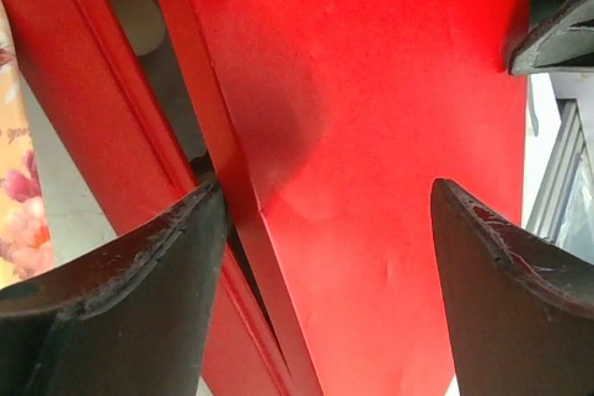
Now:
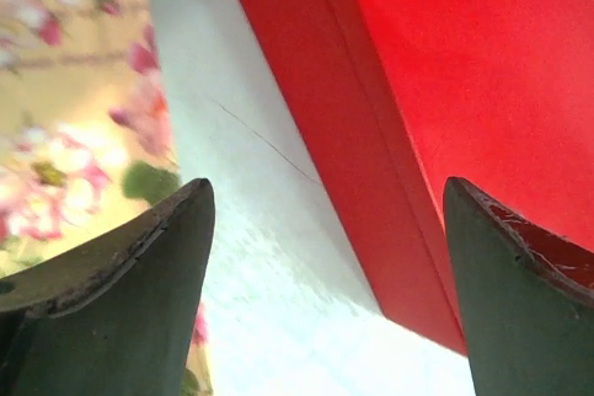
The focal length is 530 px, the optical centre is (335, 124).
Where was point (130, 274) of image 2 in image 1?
on the gripper
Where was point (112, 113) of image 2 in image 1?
out of view
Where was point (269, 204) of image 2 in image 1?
hidden
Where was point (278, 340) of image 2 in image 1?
out of view
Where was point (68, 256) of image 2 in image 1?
on the gripper
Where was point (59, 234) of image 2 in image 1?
out of view
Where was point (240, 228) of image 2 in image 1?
hidden
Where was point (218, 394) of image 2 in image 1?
out of view
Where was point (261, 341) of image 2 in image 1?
out of view
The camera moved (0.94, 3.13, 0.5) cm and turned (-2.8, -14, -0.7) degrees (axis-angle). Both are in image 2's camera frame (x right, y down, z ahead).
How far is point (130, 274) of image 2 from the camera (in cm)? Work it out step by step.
In image 1: it moves with the camera, so can't triangulate
Depth by eye ≈ 8.8 cm
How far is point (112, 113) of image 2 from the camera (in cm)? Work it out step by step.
In image 1: out of view, so can't triangulate
Depth by eye ≈ 17.8 cm
